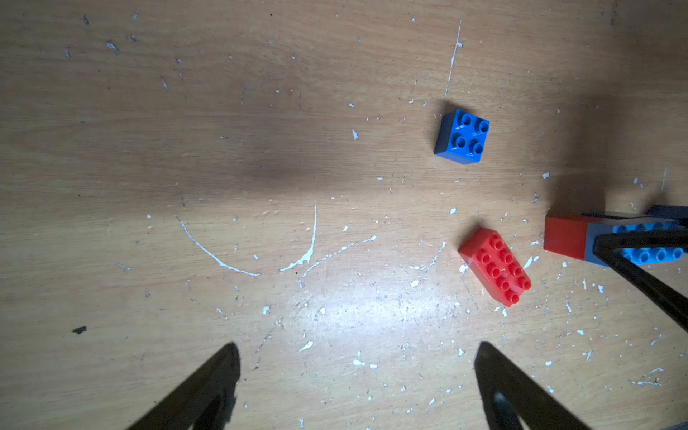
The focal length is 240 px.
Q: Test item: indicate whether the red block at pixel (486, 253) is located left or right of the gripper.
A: right
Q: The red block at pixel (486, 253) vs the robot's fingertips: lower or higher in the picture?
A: higher
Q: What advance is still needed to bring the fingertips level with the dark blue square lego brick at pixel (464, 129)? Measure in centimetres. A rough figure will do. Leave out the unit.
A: 14
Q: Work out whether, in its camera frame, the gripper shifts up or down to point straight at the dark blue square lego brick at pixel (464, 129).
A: up
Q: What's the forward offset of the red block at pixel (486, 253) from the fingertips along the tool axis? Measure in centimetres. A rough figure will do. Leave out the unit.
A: 11
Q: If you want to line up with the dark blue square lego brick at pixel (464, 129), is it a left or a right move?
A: right
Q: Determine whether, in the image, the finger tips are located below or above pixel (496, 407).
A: above
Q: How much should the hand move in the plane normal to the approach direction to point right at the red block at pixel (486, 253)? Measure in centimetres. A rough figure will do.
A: right: 12, down: 3
